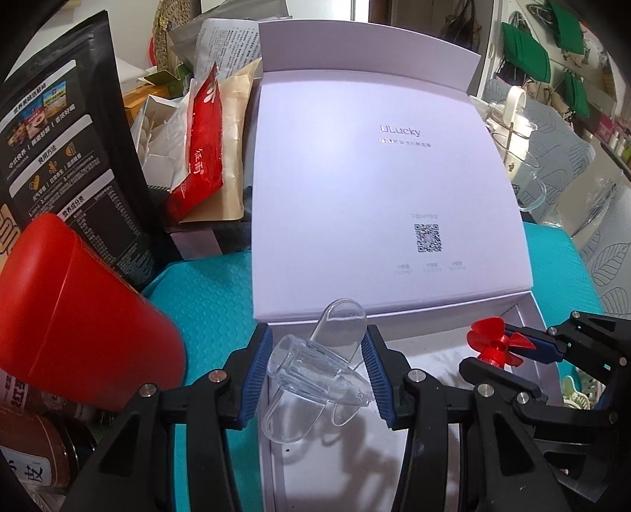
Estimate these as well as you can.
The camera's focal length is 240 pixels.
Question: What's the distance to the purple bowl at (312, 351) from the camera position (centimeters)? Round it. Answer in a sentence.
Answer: I don't see any purple bowl in this image.

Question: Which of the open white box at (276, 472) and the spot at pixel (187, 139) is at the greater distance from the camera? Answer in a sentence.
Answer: That would be the spot at pixel (187, 139).

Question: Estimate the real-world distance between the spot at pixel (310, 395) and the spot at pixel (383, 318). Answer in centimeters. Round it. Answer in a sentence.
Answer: They're about 7 cm apart.

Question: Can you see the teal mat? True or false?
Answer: true

